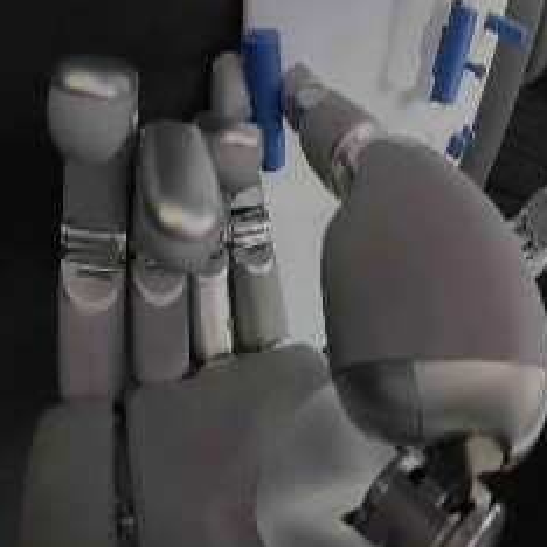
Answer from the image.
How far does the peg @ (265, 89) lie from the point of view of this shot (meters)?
about 0.119 metres
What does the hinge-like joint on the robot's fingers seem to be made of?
Shiny metal
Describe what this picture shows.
A grey robotic hand holds a blue rod-shaped piece between its fingertips and thumb, with more blue pieces on a white surface behind it.
